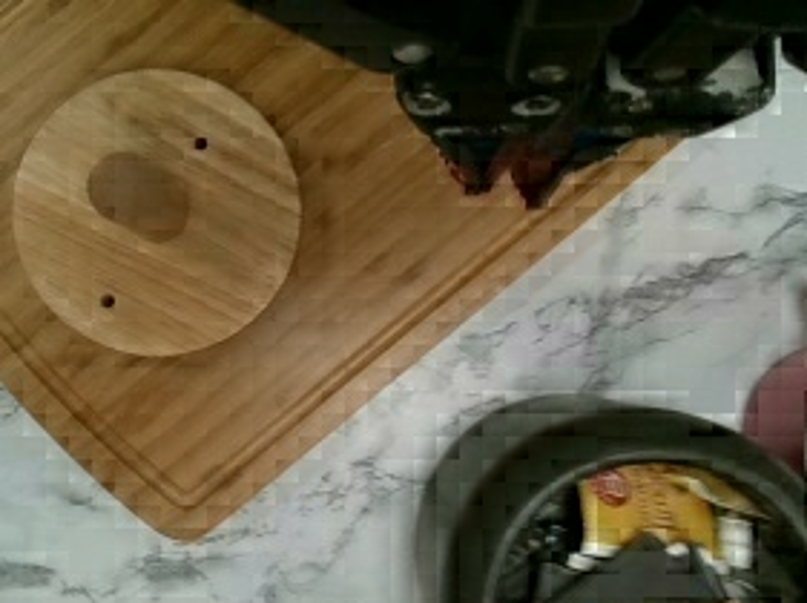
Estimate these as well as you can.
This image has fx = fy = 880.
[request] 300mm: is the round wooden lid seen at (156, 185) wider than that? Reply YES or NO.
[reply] NO
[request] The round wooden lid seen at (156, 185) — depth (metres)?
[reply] 0.440m
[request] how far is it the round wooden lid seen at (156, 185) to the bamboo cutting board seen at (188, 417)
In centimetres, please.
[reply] 12.0cm
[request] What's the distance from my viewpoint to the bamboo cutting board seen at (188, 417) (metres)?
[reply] 0.461m
